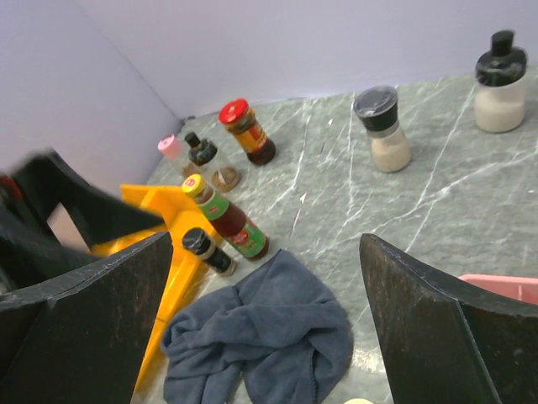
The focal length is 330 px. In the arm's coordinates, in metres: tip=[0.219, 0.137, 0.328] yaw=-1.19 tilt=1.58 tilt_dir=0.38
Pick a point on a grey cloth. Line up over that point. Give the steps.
Grey cloth: pixel (277, 327)
Spot straight below the gripper: (406, 383)
Error right in the picture ≈ -0.147 m
Error up in the picture ≈ 0.075 m
Picture right, in the arm's axes = (cos(yaw), sin(yaw)) = (cos(-1.19), sin(-1.19)) = (0.372, -0.928)
Picture up, in the arm's axes = (-sin(yaw), cos(yaw)) = (0.928, 0.372)
Move = error right × picture right + error up × picture up = -0.147 × (0.372, -0.928) + 0.075 × (0.928, 0.372) = (0.015, 0.164) m
New position = tip + move = (0.219, 0.137) + (0.015, 0.164) = (0.234, 0.301) m
Distance to move = √(0.015² + 0.164²) = 0.165 m
Lined up before the move (within 0.02 m)? 0.165 ≥ 0.02, so no
